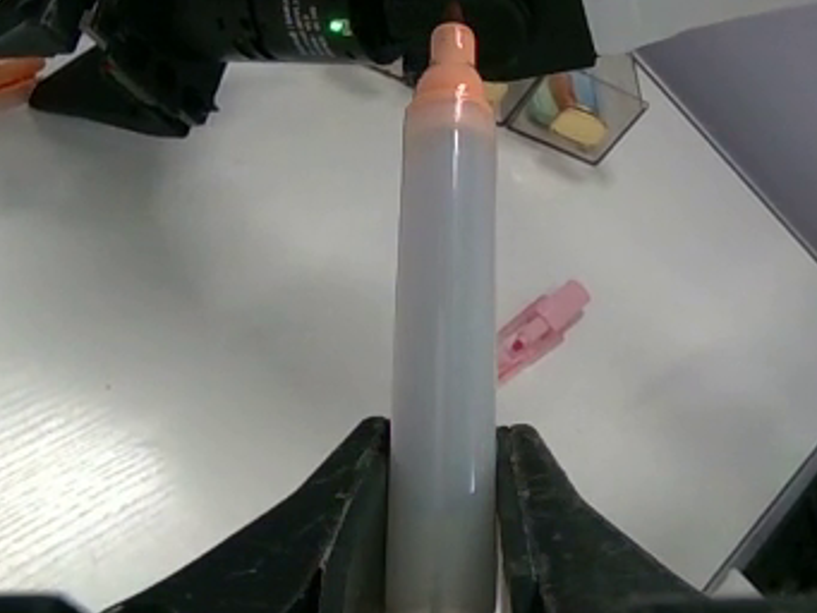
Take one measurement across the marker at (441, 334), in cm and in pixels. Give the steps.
Real span ≈ 1.3 cm
Endpoints: (394, 334), (492, 334)
Apparent span = 492 - 394 = 98 px
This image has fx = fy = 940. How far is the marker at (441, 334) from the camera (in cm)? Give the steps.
Distance from the camera = focal length * real span / apparent span = 940 * 1.3 / 98 = 12.5 cm
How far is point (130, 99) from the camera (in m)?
0.445
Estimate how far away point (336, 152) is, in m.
0.566
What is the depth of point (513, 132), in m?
0.665
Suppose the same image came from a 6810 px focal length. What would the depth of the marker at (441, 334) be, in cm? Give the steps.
Distance from the camera = focal length * real span / apparent span = 6810 * 1.3 / 98 = 90.3 cm
